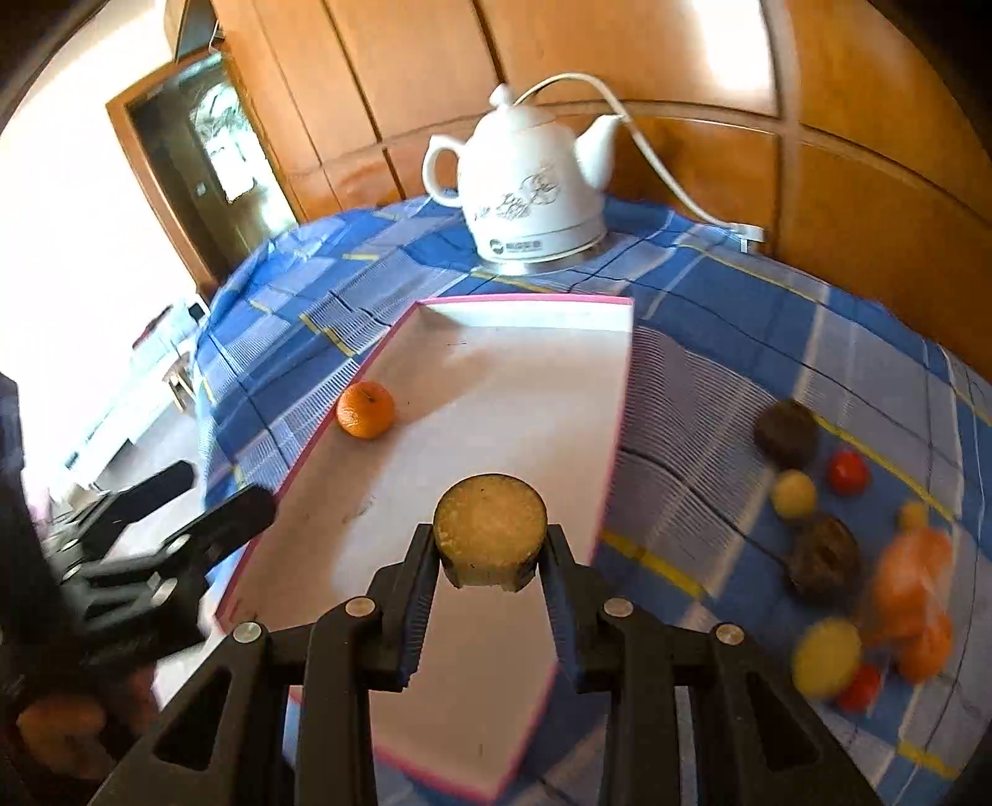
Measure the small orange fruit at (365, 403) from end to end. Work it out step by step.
Real size ~ 3.9 cm
Opposite edges: (365, 380), (365, 438)
Size in the image = 438 - 380 = 58 px
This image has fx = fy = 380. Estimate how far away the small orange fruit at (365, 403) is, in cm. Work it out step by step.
Distance = focal length * real size / size in the image = 380 * 3.9 / 58 = 25.6 cm
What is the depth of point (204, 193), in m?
2.497
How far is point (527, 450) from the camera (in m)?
0.224
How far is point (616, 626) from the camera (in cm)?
6.8
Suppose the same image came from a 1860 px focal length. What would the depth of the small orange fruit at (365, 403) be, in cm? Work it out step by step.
Distance = focal length * real size / size in the image = 1860 * 3.9 / 58 = 125.1 cm
